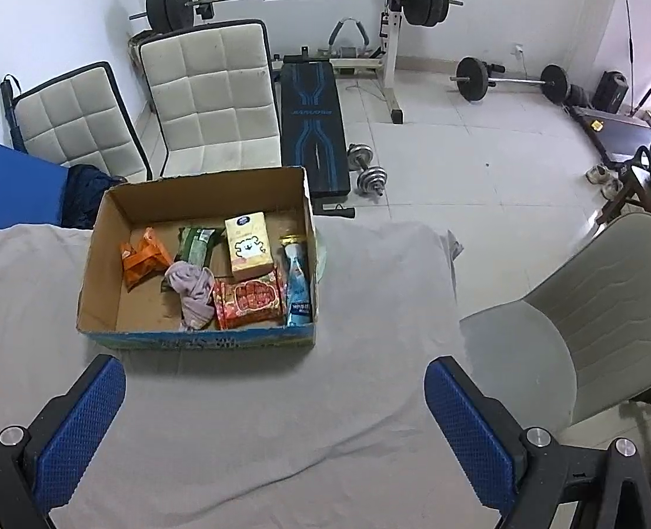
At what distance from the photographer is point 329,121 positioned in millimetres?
1601

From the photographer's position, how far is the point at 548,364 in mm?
803

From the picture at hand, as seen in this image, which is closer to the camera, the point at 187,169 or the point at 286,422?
the point at 286,422

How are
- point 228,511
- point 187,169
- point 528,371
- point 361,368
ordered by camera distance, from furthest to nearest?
1. point 187,169
2. point 528,371
3. point 361,368
4. point 228,511

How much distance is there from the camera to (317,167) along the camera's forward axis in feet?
4.975

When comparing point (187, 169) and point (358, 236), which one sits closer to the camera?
point (358, 236)

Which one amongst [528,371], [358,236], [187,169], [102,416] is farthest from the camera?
[187,169]

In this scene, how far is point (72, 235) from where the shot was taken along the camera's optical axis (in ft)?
1.961

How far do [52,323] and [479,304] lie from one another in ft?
4.541

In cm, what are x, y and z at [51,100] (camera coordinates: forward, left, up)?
(79.7, 82.8, 51.4)

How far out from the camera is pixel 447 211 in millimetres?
1566

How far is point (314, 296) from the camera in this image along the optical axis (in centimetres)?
44.5

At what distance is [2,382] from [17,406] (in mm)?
66

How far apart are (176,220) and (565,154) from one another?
7.513ft

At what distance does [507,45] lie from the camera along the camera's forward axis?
1.966m

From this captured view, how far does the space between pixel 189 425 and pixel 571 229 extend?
190.4 cm

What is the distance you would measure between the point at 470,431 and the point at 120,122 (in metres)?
1.186

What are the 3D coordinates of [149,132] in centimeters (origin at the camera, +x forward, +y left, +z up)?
(184.1, 100.9, 77.8)

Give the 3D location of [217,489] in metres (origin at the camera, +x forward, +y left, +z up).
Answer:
(0.406, 0.135, -0.307)

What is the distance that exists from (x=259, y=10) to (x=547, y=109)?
6.771 feet

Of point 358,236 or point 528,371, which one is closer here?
point 358,236

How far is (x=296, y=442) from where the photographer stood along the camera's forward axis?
0.449 meters

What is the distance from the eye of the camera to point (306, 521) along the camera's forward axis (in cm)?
39.5
